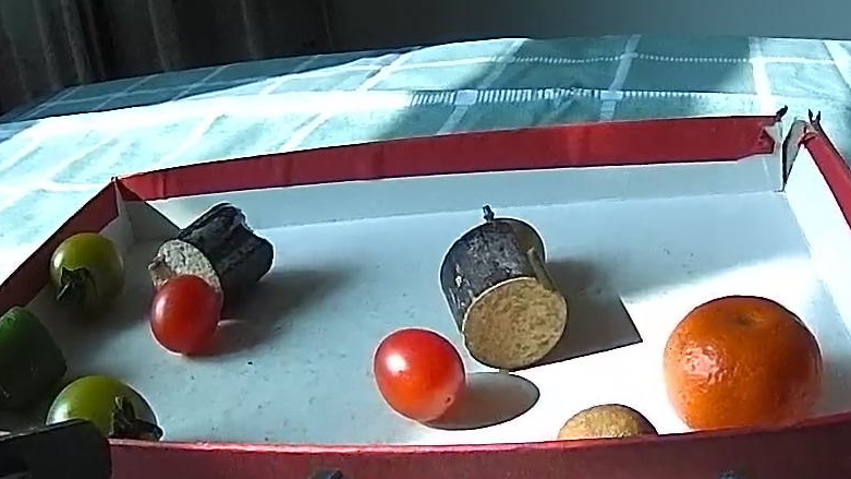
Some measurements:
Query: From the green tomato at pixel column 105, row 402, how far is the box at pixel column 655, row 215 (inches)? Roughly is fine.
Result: 9in
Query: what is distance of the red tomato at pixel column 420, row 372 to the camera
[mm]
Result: 229mm
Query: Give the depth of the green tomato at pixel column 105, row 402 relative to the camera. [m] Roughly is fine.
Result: 0.21m
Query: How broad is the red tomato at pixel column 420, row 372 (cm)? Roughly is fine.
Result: 3cm
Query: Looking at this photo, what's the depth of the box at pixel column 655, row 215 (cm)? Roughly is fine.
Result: 34cm
